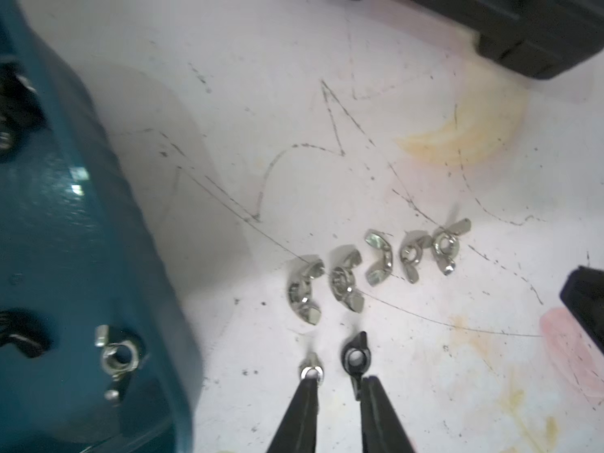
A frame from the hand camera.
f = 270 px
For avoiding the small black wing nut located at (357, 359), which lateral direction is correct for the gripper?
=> left
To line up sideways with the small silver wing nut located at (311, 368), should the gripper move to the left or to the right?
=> left
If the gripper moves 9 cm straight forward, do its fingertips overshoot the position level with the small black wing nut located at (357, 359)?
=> Yep
